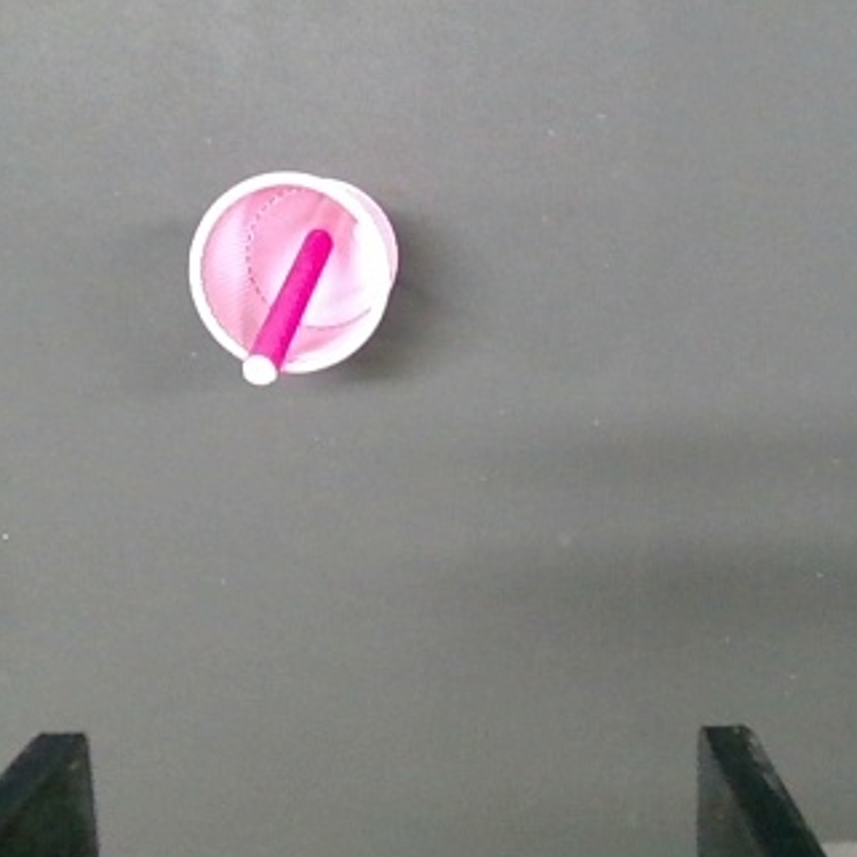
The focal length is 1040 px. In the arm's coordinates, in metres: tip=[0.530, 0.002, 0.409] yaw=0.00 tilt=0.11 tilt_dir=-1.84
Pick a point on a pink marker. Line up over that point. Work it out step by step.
Pink marker: pixel (292, 303)
Spot straight below the gripper: (467, 375)
Offset right in the picture ~ -0.078 m
Offset up in the picture ~ 0.050 m
Picture right, in the arm's axes = (cos(yaw), sin(yaw)) = (cos(0.00), sin(0.00)) = (1.000, 0.000)
Picture up, in the arm's axes = (-sin(yaw), cos(yaw)) = (0.000, 1.000)
Move = offset right * picture right + offset up * picture up = -0.078 * (1.000, 0.000) + 0.050 * (0.000, 1.000) = (-0.078, 0.050) m
Goal = tip + move = (0.530, 0.002) + (-0.078, 0.050) = (0.452, 0.052) m
Distance to move = sqrt((-0.078)**2 + 0.050**2) = 0.093 m
Already lined up (within 0.02 m)? 0.093 >= 0.02, so no
